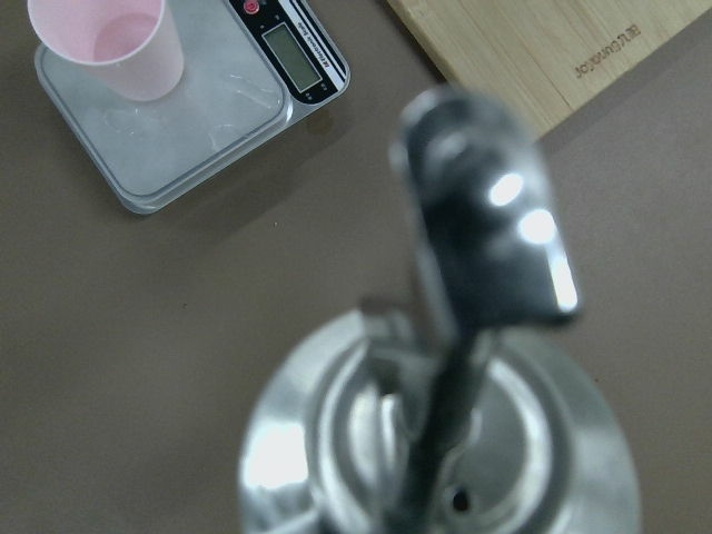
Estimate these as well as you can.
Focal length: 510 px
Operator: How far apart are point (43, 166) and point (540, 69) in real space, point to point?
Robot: 40.6 centimeters
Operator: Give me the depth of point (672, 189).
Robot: 44.6 centimeters
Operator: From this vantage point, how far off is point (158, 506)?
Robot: 40.1 centimeters
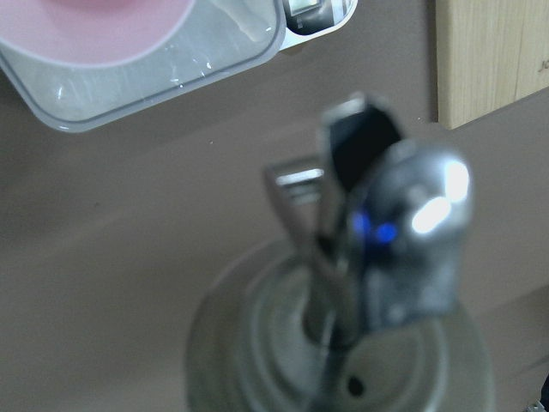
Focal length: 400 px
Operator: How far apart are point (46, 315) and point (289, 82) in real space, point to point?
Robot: 28.3 centimeters
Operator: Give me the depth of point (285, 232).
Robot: 37.6 centimeters
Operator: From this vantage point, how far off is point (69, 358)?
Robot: 38.2 centimeters
